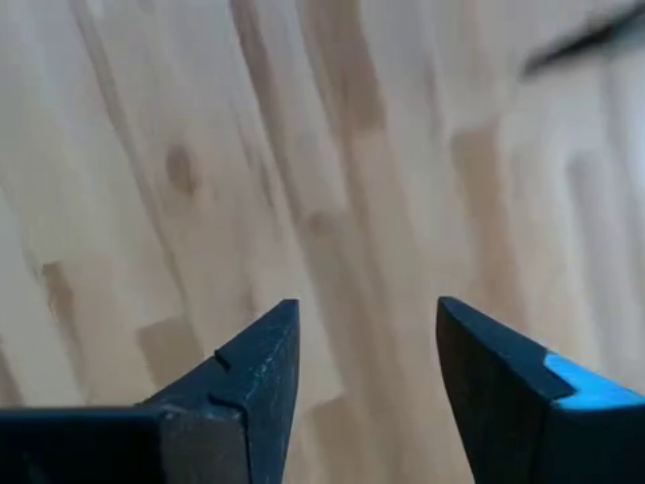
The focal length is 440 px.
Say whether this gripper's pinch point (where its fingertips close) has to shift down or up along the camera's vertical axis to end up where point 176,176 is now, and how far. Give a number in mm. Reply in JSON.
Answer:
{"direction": "up", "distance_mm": 65}

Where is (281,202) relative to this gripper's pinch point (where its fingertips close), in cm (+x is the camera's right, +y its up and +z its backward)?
(-4.3, 4.8, -21.3)

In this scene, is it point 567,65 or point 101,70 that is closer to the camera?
point 101,70

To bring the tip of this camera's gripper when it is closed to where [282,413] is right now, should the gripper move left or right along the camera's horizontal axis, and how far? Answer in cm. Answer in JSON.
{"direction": "left", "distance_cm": 2.0}

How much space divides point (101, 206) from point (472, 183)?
27.4 cm

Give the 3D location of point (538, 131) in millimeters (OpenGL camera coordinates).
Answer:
(170, 88, -340)

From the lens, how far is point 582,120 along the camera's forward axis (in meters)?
0.344

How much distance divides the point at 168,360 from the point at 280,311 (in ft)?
0.861

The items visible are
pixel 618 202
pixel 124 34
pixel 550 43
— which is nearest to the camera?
pixel 124 34

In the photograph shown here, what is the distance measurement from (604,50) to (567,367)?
368 mm

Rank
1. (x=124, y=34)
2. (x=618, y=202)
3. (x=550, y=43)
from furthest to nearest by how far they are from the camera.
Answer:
(x=618, y=202) → (x=550, y=43) → (x=124, y=34)

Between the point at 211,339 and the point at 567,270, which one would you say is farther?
the point at 567,270

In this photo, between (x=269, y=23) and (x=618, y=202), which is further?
(x=618, y=202)

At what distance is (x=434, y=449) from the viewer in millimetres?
368

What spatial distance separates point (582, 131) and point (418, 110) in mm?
139

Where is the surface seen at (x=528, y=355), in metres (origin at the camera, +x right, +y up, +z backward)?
(0.036, -0.020, -0.074)

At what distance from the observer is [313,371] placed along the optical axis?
0.343 meters

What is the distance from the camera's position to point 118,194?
305 mm

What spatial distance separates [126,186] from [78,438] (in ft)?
0.979

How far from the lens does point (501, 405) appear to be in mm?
73

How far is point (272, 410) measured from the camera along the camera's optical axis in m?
0.072

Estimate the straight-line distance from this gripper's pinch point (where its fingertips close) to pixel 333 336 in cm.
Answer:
23.9

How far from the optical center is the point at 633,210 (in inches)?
14.21

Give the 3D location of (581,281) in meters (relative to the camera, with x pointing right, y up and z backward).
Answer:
(0.220, -0.034, -0.364)

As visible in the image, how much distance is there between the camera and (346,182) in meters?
0.326

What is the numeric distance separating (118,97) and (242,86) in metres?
0.083

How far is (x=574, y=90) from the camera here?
339 mm
